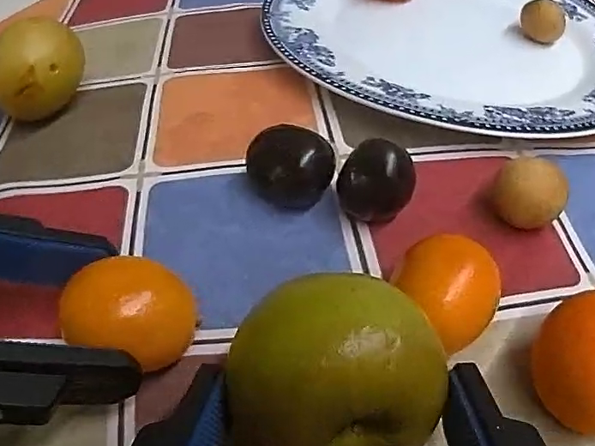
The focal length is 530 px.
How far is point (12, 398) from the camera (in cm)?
9.3
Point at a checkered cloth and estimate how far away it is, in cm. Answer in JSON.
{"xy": [236, 244], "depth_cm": 17.2}
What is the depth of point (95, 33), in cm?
27.5
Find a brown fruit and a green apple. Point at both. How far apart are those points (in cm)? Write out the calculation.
Brown fruit: at (531, 193), depth ≈ 16.7 cm
Green apple: at (339, 373), depth ≈ 9.6 cm
Gap across the image ≈ 7.5 cm
Depth gap = 16.7 − 9.6 = 7.1 cm
Total distance = √(gap across the image² + depth gap²) = √(7.5² + 7.1²) = 10.3 cm
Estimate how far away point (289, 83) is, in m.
0.237
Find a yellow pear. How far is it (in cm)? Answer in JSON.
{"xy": [36, 66], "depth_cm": 19.0}
